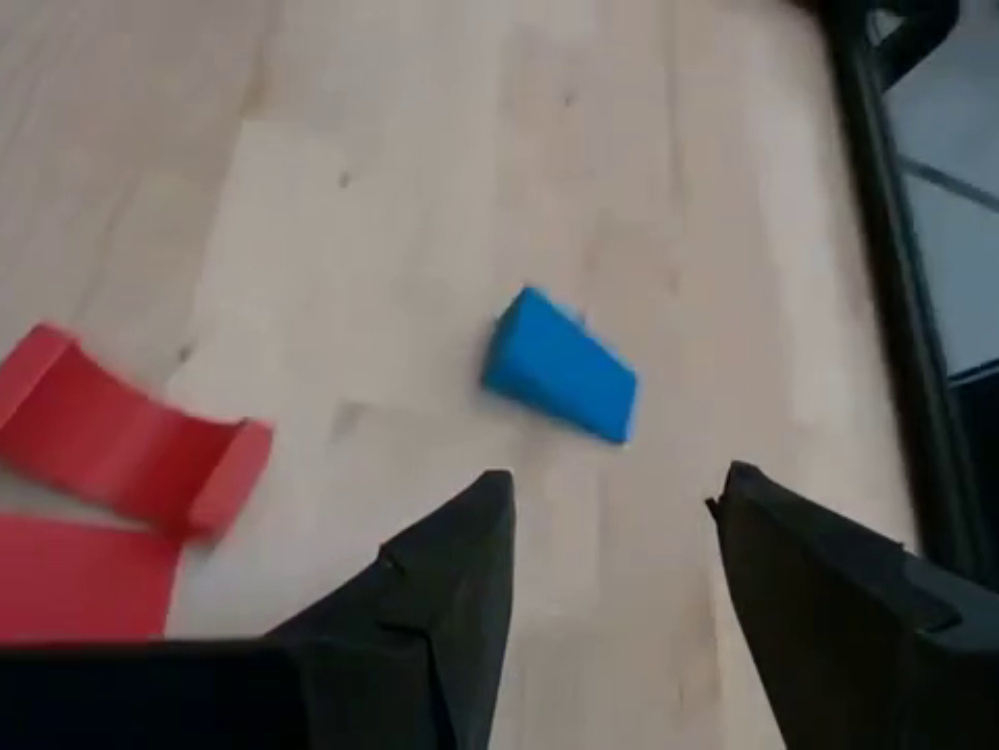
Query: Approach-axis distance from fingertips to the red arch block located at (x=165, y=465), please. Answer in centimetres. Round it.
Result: Approx. 6 centimetres.
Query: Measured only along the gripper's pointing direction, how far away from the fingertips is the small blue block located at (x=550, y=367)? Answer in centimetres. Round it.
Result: The small blue block located at (x=550, y=367): 12 centimetres.
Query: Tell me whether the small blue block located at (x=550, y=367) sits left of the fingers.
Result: Yes
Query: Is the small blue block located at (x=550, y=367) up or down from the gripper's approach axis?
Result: Shift down.
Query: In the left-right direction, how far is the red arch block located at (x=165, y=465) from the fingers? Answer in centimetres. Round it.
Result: Just about 11 centimetres to the left.
